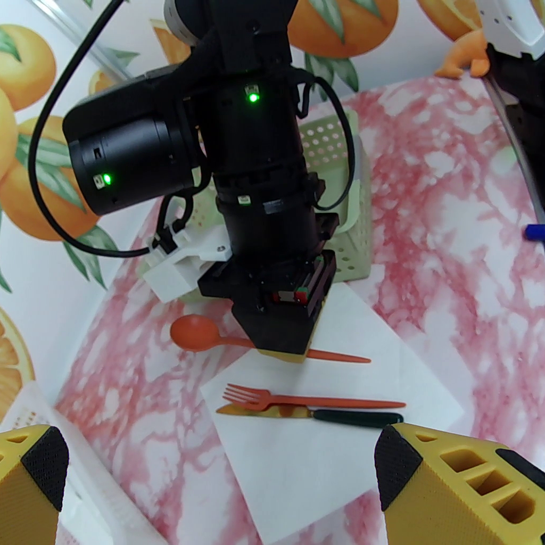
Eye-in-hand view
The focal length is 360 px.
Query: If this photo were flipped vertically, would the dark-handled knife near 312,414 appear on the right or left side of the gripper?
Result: Right.
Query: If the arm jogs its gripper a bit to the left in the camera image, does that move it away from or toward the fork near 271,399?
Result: Away from.
